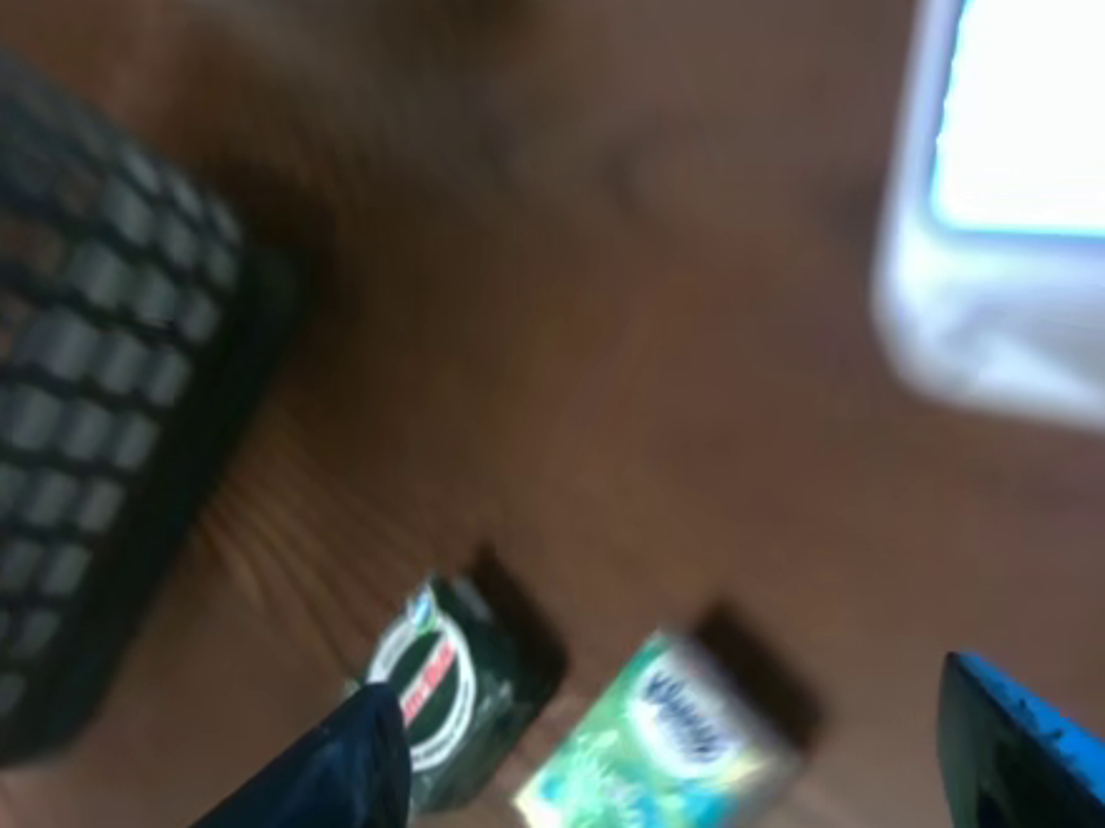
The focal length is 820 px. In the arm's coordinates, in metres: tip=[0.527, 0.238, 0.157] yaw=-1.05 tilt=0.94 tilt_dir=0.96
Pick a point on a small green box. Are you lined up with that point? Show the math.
Small green box: at (670, 763)
Where the gripper would land if it went straight down: (943, 762)
Gap right in the picture ≈ -0.069 m
Gap up in the picture ≈ -0.001 m
Picture right, in the arm's axes = (cos(yaw), sin(yaw)) = (cos(-1.05), sin(-1.05)) = (0.498, -0.867)
Picture up, in the arm's axes = (-sin(yaw), cos(yaw)) = (0.867, 0.498)
Move = gap right · picture right + gap up · picture up = -0.069 · (0.498, -0.867) + (-0.001) · (0.867, 0.498) = (-0.035, 0.059) m
Goal = tip + move = (0.527, 0.238) + (-0.035, 0.059) = (0.492, 0.297) m
Length of the move = √((-0.035)² + 0.059²) = 0.069 m
Lined up (within 0.02 m)? 0.069 ≥ 0.02, so no
